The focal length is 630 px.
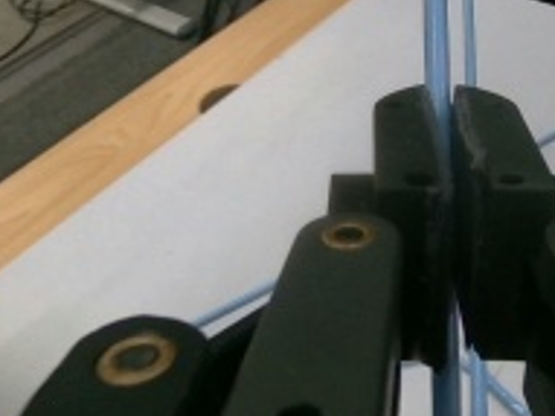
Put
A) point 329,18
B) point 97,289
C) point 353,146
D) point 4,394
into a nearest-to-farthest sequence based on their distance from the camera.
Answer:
point 4,394, point 97,289, point 353,146, point 329,18

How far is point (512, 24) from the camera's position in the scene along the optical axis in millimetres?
531

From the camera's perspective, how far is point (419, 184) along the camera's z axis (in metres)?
0.089

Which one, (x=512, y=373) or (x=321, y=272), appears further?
(x=512, y=373)

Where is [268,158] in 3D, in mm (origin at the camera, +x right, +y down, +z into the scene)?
(-4, -36, 471)

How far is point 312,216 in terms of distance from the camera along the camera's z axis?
425 millimetres

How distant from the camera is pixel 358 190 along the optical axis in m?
0.099

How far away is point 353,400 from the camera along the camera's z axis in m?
0.055

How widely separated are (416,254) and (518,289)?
0.58 inches

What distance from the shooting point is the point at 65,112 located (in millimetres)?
1681

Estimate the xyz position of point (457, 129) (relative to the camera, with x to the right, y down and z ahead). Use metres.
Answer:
(0.030, -0.013, 0.101)

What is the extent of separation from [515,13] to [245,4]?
1455mm

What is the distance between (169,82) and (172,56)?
1.227 meters

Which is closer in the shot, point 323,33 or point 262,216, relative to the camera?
point 262,216

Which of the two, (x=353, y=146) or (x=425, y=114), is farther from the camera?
(x=353, y=146)

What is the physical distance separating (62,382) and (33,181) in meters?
0.492

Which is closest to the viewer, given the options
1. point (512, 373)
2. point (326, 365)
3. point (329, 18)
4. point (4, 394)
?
point (326, 365)

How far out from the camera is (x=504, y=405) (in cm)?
31.4

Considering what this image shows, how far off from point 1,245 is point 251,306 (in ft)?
0.671

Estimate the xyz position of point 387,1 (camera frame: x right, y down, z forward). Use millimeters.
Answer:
(106, -197, 590)

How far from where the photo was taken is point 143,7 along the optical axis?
1.906m

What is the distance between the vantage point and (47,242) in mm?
451

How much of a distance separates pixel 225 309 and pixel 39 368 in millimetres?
106
